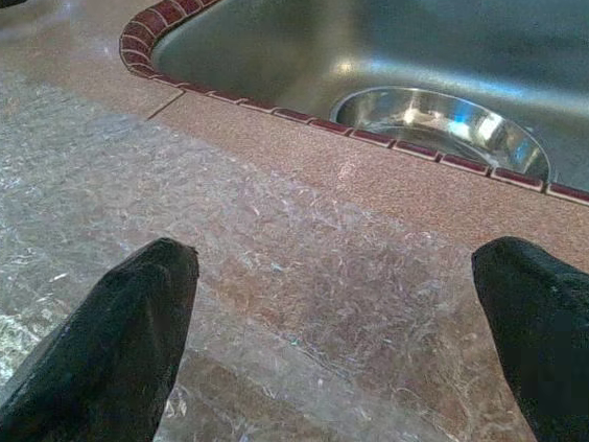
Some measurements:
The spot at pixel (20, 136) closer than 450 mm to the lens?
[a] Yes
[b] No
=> [a]
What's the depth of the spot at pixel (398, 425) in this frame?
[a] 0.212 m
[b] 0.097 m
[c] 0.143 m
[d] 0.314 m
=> [b]
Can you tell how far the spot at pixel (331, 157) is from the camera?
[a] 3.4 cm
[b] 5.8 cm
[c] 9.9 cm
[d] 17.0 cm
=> [d]
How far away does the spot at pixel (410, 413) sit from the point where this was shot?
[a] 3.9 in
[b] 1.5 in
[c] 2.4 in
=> [a]
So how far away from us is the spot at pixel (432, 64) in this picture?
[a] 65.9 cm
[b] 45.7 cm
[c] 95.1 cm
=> [b]
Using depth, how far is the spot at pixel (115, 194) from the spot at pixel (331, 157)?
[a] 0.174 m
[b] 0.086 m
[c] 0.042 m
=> [b]
